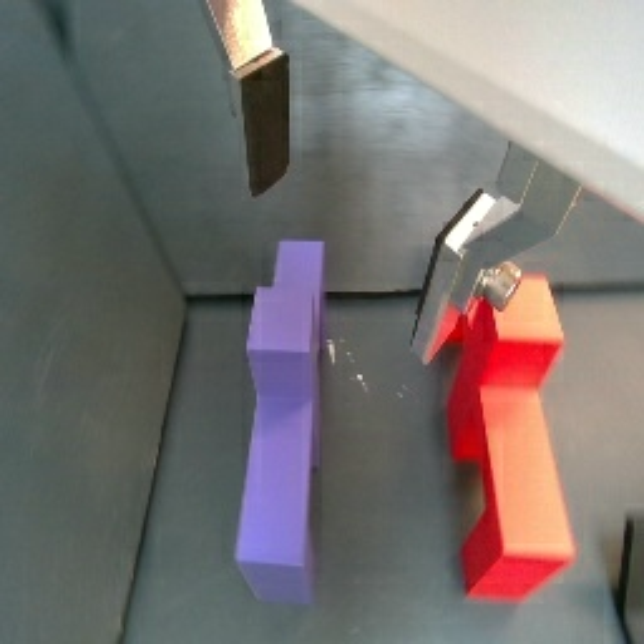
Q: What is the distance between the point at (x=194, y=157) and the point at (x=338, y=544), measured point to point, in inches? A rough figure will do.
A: 10 in
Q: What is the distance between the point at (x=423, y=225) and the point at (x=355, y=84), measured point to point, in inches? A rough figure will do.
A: 4 in
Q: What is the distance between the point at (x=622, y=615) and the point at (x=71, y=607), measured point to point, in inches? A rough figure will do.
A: 11 in
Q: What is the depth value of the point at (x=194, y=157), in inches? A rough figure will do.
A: 13 in
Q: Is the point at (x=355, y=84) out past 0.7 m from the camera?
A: No
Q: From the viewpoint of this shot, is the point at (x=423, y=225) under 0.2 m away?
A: No
